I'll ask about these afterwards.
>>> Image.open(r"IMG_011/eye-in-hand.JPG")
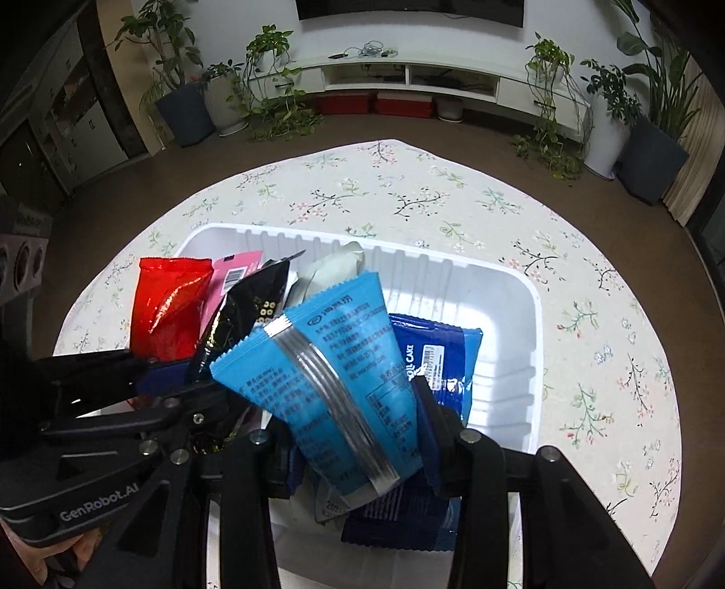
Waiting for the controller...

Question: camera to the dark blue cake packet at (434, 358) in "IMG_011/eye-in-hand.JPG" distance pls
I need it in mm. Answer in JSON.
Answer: {"value_mm": 131}

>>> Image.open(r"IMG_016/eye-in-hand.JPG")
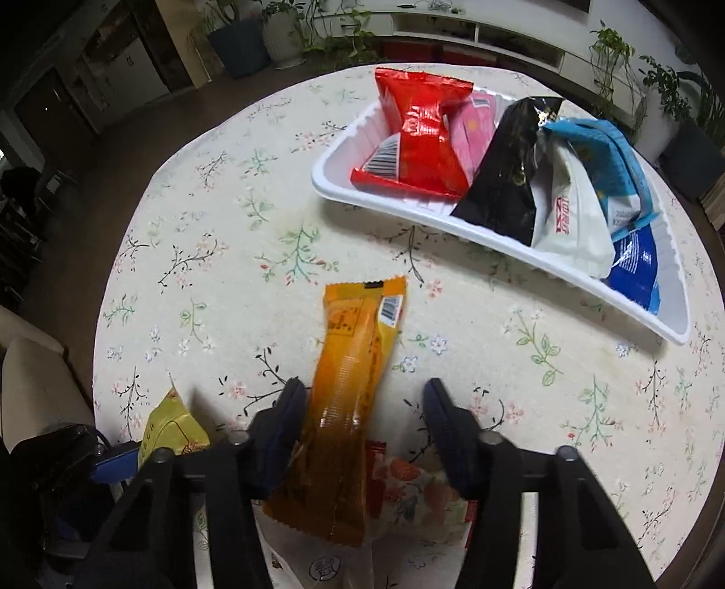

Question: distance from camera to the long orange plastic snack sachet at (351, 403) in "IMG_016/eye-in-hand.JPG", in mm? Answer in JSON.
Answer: {"value_mm": 108}

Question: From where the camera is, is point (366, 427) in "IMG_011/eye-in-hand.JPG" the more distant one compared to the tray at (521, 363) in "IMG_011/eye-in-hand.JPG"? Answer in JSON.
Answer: {"value": false}

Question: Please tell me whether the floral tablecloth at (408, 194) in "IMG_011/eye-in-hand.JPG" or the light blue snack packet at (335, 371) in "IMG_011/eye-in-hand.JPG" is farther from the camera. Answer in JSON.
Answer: {"value": "floral tablecloth"}

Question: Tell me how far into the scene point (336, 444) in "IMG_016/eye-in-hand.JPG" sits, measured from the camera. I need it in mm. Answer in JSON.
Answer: {"value_mm": 102}

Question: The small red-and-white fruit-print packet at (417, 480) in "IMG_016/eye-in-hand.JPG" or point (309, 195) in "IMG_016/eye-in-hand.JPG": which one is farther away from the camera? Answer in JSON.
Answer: {"value": "point (309, 195) in \"IMG_016/eye-in-hand.JPG\""}

